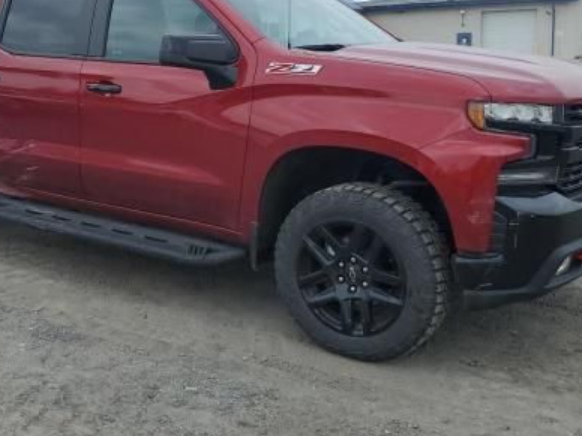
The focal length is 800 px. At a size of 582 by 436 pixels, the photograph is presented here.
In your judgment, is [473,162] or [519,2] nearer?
[473,162]

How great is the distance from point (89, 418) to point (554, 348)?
90.7 inches

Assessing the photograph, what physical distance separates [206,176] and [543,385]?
188 cm

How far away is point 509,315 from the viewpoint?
4.55 meters

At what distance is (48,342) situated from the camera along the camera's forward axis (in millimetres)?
3953

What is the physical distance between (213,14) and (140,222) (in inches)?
50.3

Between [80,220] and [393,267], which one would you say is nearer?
[393,267]

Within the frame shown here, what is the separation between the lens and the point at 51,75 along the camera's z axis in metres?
4.59

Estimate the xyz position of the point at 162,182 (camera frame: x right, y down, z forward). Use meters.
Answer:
(-0.69, -0.19, 4.28)

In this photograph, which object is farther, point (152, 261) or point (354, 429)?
point (152, 261)

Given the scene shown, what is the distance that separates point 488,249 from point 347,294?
697 mm

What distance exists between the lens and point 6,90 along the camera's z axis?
189 inches

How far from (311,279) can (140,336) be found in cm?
94

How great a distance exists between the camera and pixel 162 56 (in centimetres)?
394

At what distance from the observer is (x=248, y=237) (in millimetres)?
4131

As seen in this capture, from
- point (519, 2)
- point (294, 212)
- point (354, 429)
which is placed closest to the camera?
point (354, 429)

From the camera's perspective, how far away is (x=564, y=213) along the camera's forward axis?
11.5ft

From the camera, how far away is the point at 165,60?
3.96 meters

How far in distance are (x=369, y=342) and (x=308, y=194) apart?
2.95 feet

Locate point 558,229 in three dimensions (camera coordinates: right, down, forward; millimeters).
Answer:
(1124, 46, 3488)

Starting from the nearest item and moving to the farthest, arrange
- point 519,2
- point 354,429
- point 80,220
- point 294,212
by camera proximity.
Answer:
point 354,429 < point 294,212 < point 80,220 < point 519,2

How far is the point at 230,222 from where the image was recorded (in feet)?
13.6

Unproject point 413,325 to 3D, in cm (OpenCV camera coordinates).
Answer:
(54, 48, 365)
